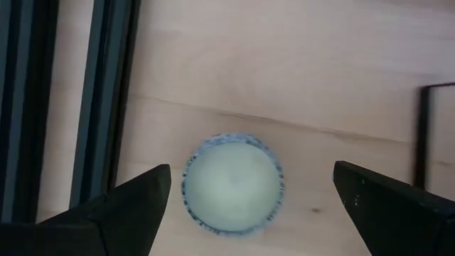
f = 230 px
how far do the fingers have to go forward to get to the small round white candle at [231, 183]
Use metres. 0.021
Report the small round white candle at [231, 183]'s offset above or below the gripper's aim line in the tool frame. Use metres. down by 0.021
